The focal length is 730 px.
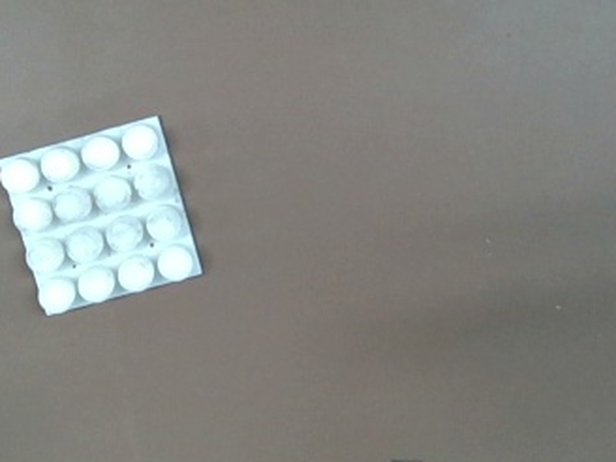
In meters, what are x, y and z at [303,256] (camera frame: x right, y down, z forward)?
(-0.005, 0.020, 0.577)

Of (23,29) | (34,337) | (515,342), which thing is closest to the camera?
(23,29)

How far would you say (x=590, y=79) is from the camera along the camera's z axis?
579 mm

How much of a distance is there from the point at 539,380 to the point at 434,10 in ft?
1.004

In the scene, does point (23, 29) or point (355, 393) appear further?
point (355, 393)

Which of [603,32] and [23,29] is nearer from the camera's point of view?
[23,29]

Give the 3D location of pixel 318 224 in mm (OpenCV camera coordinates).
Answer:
(7, -5, 575)

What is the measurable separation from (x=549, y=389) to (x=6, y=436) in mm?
443

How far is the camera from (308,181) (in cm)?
56.9

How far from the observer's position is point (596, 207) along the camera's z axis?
0.595 metres

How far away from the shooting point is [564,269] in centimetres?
60.0

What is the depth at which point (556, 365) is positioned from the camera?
2.004 ft

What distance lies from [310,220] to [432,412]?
7.34 inches

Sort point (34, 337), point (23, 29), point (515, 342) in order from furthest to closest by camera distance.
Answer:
1. point (515, 342)
2. point (34, 337)
3. point (23, 29)

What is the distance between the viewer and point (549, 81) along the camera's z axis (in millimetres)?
576

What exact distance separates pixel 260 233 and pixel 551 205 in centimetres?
22.9

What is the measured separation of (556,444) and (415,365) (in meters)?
0.136

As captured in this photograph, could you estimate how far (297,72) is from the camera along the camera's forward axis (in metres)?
0.556

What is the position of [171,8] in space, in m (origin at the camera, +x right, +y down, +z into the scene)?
(-0.103, -0.168, 0.538)

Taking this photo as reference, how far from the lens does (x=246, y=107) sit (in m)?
0.556

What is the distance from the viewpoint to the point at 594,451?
62.4 cm

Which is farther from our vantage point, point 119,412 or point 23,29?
point 119,412
